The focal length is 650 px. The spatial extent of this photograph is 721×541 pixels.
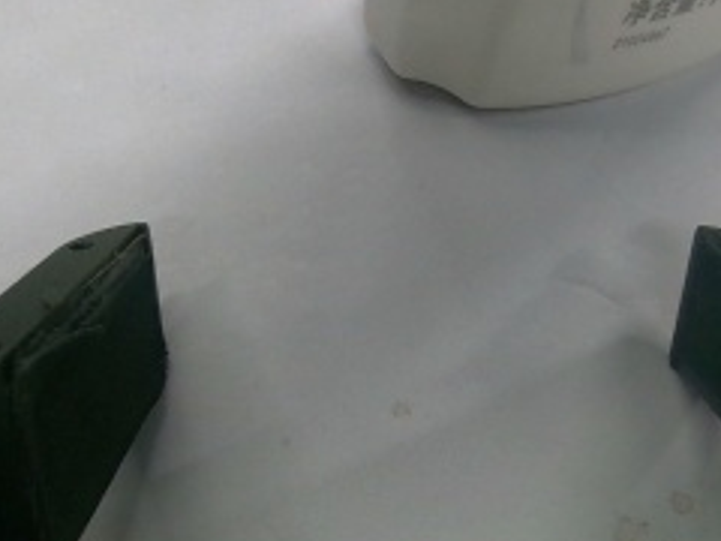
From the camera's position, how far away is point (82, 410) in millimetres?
72

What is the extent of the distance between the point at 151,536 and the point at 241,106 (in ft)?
0.250

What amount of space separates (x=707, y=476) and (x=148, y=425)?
0.085 metres

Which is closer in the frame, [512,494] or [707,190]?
[512,494]

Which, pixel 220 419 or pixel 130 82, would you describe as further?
pixel 130 82

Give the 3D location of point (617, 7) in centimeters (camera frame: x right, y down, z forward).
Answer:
(4.0, -4.1, 10.0)

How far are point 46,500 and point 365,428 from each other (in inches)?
1.83

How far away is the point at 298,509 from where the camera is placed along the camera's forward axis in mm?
94

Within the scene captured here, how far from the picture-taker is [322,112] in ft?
0.406

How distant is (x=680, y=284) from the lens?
109mm

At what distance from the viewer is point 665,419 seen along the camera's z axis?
3.91 inches

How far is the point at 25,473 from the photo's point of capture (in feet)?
0.210

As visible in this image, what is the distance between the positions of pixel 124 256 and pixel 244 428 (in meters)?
0.033

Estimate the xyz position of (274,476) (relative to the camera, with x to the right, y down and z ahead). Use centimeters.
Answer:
(-1.3, 3.0, 9.6)

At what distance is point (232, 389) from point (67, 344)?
0.036 metres

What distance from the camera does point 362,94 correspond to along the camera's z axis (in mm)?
126

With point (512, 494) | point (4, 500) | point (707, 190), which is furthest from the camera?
point (707, 190)

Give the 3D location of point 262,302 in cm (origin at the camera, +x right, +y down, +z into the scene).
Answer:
(-1.6, 0.5, 10.8)

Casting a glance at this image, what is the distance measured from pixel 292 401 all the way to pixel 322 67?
0.066 m

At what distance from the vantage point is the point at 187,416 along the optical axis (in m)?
0.100

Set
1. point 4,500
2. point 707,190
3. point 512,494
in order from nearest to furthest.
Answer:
1. point 4,500
2. point 512,494
3. point 707,190

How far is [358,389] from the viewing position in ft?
0.334

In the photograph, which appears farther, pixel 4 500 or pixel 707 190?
pixel 707 190
